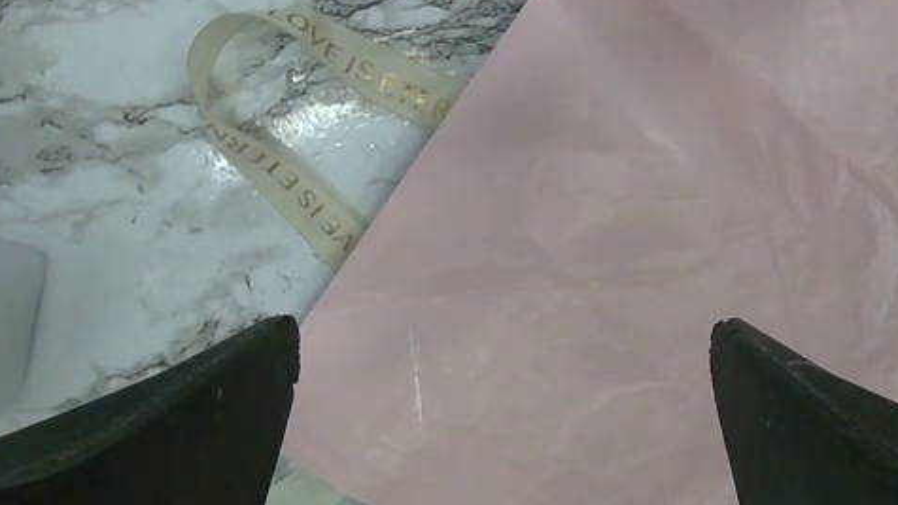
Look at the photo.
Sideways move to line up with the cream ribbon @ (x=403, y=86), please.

left by 5.0 cm

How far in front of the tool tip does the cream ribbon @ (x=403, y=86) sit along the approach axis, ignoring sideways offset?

17.8 cm

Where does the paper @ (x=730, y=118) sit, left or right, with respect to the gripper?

right

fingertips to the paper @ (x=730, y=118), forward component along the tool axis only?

18.2 cm

